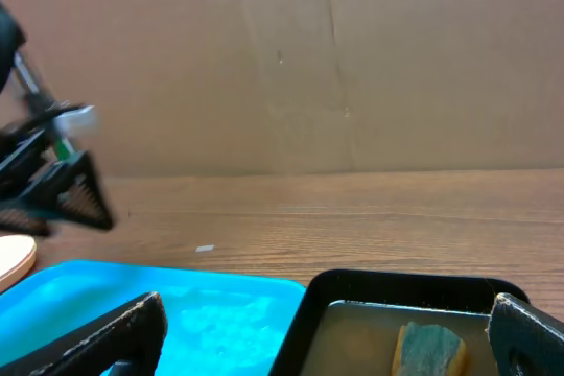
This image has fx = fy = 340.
With the gripper as reference, the sponge @ (428, 350) sits to the right.
The forward offset of the sponge @ (428, 350) from the gripper's fingertips along the gripper's axis is 10.8 cm.
